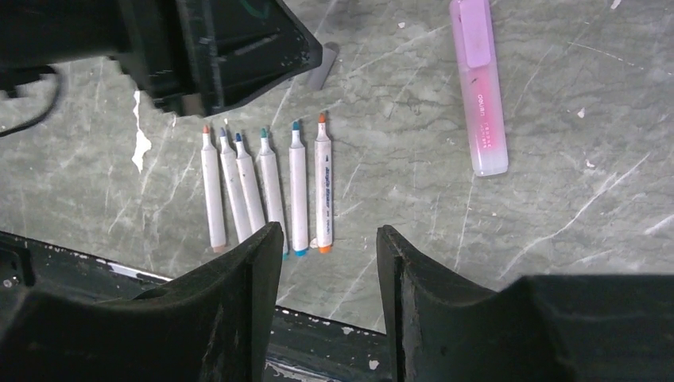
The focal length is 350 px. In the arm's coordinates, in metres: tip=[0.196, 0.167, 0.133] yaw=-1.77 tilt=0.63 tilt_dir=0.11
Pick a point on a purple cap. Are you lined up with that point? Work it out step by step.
Purple cap: pixel (474, 32)
Where the gripper would land if lowered straight down: (371, 170)
Gap right in the image ≈ 0.065 m
Gap up in the image ≈ 0.095 m
Image right, in the arm's axes = (cos(yaw), sin(yaw)) = (cos(-1.77), sin(-1.77)) = (-0.198, -0.980)
Image up, in the arm's axes = (-sin(yaw), cos(yaw)) = (0.980, -0.198)
Move = gap right * image right + gap up * image up = 0.065 * (-0.198, -0.980) + 0.095 * (0.980, -0.198) = (0.080, -0.083) m
Goal = tip + move = (0.196, 0.167) + (0.080, -0.083) = (0.276, 0.084) m
Length of the move = sqrt(0.080^2 + (-0.083)^2) = 0.115 m
Lined up (within 0.02 m)? 0.115 >= 0.02, so no
